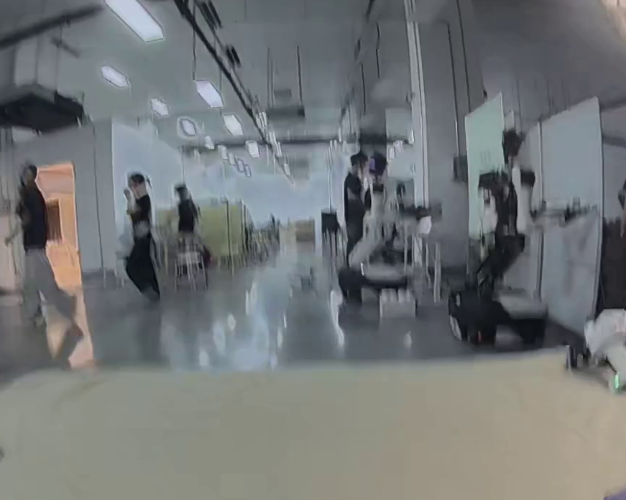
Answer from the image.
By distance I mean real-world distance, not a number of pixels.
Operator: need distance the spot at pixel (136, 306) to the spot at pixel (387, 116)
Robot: 16.8 ft.
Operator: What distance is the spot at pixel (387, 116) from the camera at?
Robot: 22.6 ft.
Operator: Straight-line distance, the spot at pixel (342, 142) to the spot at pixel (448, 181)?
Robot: 6.9 ft.
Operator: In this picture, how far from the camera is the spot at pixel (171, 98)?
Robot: 22.6 ft.
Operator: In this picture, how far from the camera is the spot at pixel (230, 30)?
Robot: 21.2 ft.
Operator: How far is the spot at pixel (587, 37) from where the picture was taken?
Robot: 18.2 ft.
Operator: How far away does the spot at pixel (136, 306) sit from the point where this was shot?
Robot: 14.5 ft.
